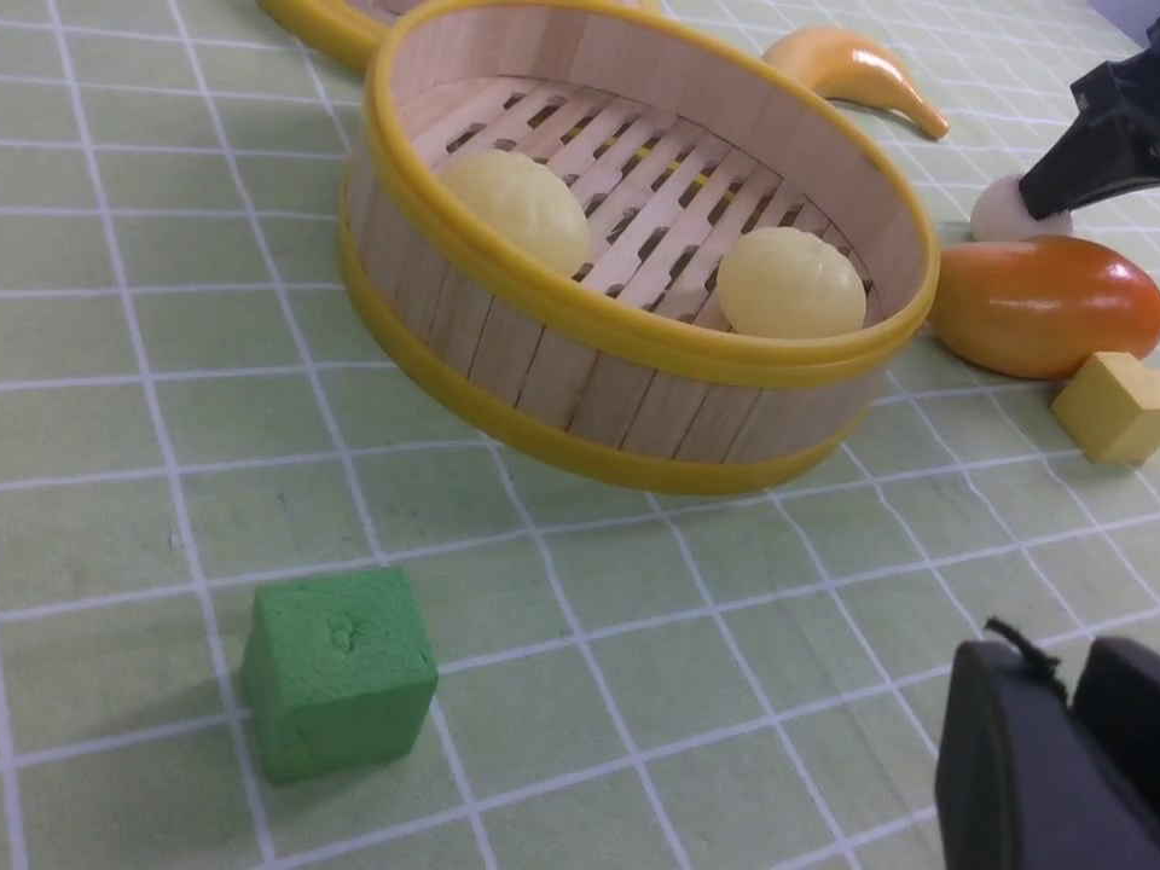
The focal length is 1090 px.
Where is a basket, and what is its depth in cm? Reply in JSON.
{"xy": [598, 366], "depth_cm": 33.1}
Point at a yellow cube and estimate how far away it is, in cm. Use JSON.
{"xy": [1119, 409], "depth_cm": 45.0}
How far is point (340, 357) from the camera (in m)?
0.359
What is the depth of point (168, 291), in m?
0.352
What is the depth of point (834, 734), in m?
0.322
